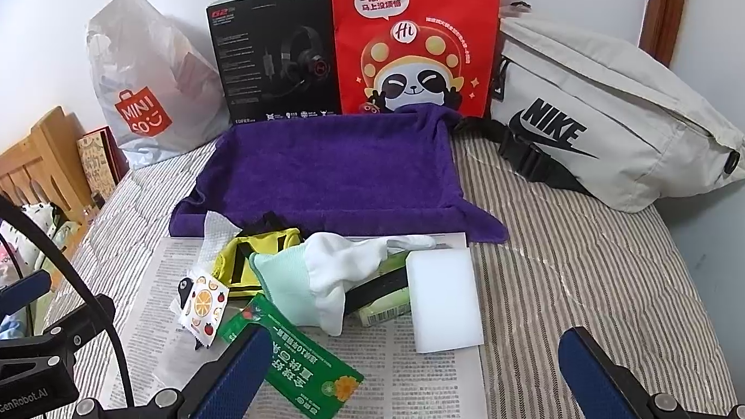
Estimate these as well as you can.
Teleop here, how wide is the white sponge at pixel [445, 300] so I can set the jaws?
The span of the white sponge at pixel [445, 300] from edge to edge is 5.3 centimeters.
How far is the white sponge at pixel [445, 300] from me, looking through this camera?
The white sponge at pixel [445, 300] sits 25.8 centimeters from the camera.
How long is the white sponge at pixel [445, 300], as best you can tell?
Measured along its longest side, the white sponge at pixel [445, 300] is about 8.1 centimeters.
